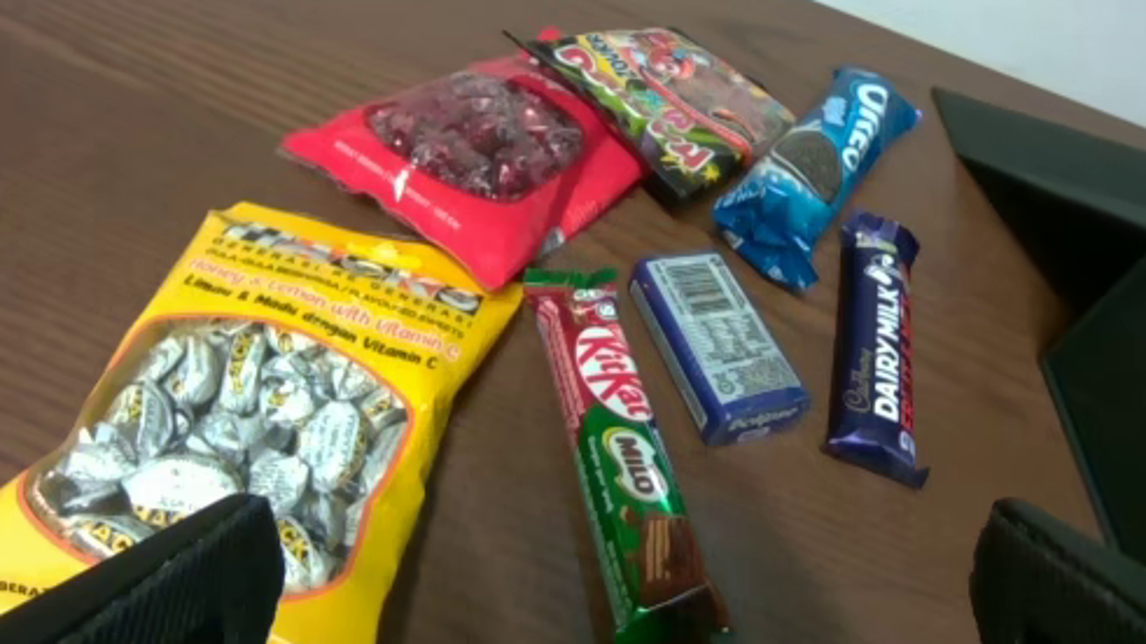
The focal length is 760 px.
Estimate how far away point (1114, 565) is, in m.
0.074
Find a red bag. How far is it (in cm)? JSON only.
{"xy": [484, 152], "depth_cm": 30.6}
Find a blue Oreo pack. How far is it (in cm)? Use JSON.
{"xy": [785, 201], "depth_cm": 31.9}
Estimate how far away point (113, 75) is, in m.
0.325
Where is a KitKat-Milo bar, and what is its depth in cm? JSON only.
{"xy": [659, 591], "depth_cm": 21.4}
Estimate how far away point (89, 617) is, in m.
0.064
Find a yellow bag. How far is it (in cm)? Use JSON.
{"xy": [313, 299], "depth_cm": 24.2}
